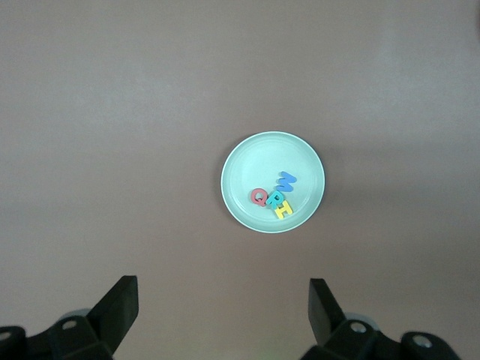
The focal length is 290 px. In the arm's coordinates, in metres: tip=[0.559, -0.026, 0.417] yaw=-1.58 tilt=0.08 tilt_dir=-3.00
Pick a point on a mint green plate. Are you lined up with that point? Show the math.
Mint green plate: pixel (256, 163)
Going straight down, the gripper lands at: (234, 179)
Offset right in the image ~ 0.044 m
Offset up in the image ~ 0.031 m
Image right, in the arm's axes = (cos(yaw), sin(yaw)) = (cos(-1.58), sin(-1.58)) = (-0.009, -1.000)
Image up, in the arm's axes = (-sin(yaw), cos(yaw)) = (1.000, -0.009)
Move = offset right * image right + offset up * image up = 0.044 * (-0.009, -1.000) + 0.031 * (1.000, -0.009) = (0.031, -0.044) m
Goal = tip + move = (0.559, -0.026) + (0.031, -0.044) = (0.590, -0.070) m
Distance to move = sqrt(0.031**2 + (-0.044)**2) = 0.054 m
Lined up (within 0.02 m)? 0.054 >= 0.02, so no
